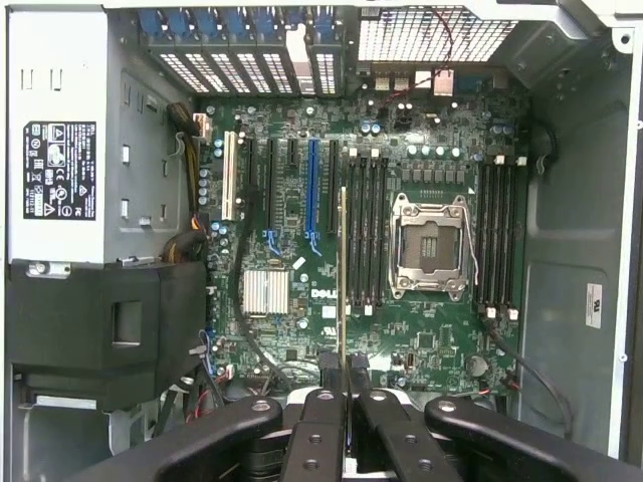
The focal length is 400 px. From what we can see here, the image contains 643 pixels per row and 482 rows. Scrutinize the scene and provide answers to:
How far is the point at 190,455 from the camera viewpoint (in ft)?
0.263

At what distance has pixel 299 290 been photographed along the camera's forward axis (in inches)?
15.58

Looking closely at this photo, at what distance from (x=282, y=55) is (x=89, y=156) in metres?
0.155

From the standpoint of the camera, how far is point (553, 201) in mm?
336

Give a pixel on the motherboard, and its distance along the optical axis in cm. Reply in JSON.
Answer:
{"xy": [300, 290], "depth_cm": 39.6}

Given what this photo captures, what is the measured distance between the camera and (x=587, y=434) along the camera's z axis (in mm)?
276

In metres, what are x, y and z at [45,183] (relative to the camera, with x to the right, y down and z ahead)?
(-0.180, -0.041, 0.256)

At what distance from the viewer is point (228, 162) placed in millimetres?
383

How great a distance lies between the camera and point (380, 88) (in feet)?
1.212

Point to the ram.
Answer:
(344, 262)

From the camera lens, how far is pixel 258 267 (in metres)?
0.397

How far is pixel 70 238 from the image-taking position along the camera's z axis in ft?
0.844

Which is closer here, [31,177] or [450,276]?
[31,177]

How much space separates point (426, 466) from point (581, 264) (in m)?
0.278

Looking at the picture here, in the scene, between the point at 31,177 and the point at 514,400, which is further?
the point at 514,400

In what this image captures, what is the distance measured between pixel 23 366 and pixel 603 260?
1.305 feet

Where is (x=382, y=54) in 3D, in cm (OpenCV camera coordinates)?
(5.2, -16.2, 33.4)

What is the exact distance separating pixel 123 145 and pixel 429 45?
246 mm

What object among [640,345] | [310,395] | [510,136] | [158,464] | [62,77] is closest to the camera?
[158,464]
